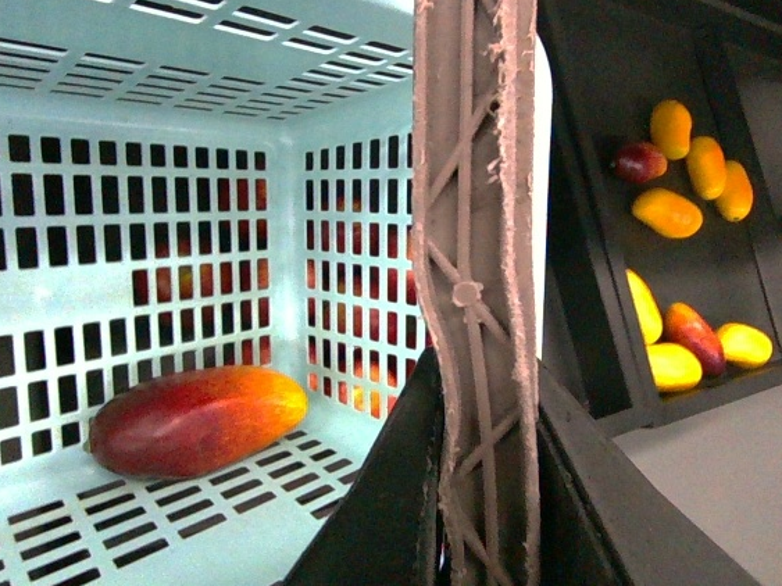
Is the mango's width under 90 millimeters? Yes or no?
Yes

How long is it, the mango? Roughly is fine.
118 millimeters

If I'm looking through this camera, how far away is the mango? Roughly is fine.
302 millimeters

